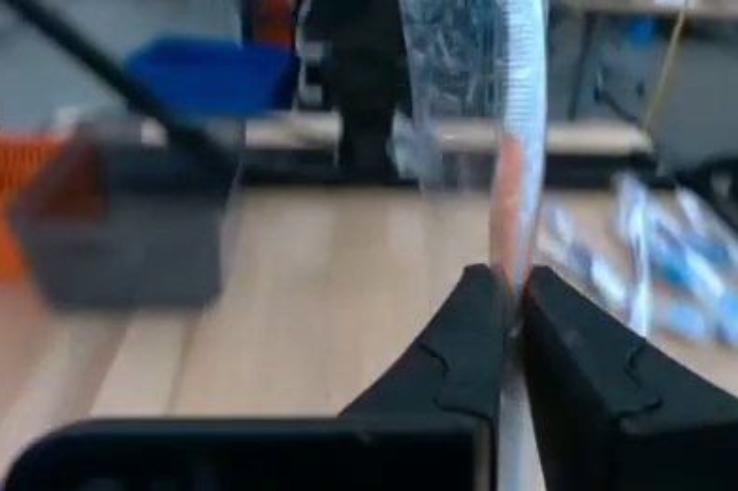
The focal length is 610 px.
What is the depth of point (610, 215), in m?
0.616
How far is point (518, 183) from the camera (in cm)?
10.1
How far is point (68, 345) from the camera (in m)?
0.404
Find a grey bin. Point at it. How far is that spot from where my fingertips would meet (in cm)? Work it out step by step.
Where the fingertips would meet: pixel (504, 290), depth ≈ 10.9 cm
Grey bin: pixel (127, 187), depth ≈ 55.5 cm
Ahead = object depth − fingertip depth = 55.5 − 10.9 = 44.6 cm
Right of the fingertips ≈ -30.3 cm
Down from the fingertips ≈ -1.8 cm
Total distance = √(ahead² + right² + down²) = √(44.6² + (-30.3)² + (-1.8)²) = 53.9 cm
